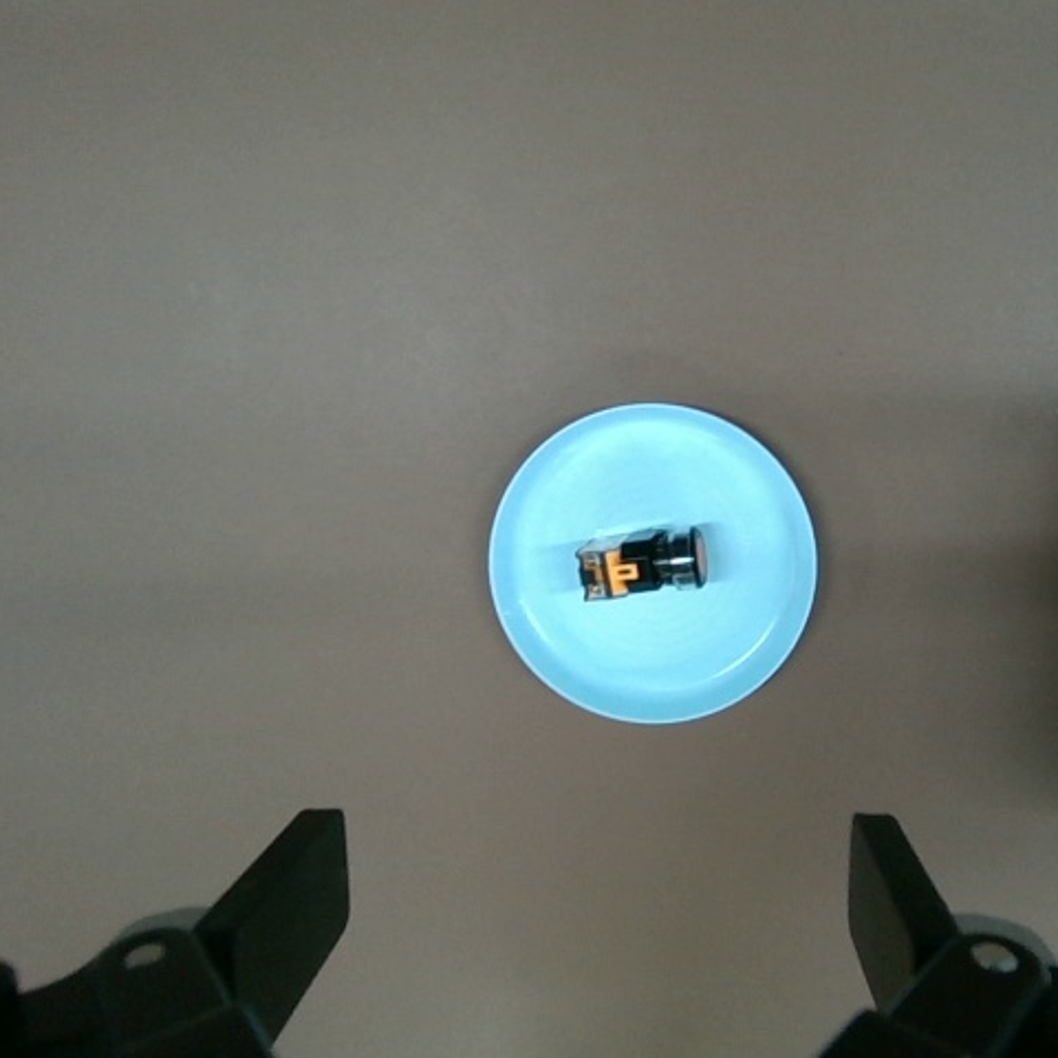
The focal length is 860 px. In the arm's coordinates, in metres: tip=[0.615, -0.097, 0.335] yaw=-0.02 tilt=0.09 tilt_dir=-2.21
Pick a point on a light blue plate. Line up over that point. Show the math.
Light blue plate: pixel (668, 655)
Where the gripper would land: (662, 565)
Offset right in the image ≈ 0.001 m
Offset up in the image ≈ -0.062 m
Image right, in the arm's axes = (cos(yaw), sin(yaw)) = (cos(-0.02), sin(-0.02)) = (1.000, -0.020)
Image up, in the arm's axes = (-sin(yaw), cos(yaw)) = (0.020, 1.000)
Move = offset right × image right + offset up × image up = 0.001 × (1.000, -0.020) + (-0.062) × (0.020, 1.000) = (0.000, -0.062) m
Goal = tip + move = (0.615, -0.097) + (0.000, -0.062) = (0.615, -0.159) m
Length of the move = √(0.000² + (-0.062)²) = 0.062 m
Already lined up (within 0.02 m)? 0.062 ≥ 0.02, so no
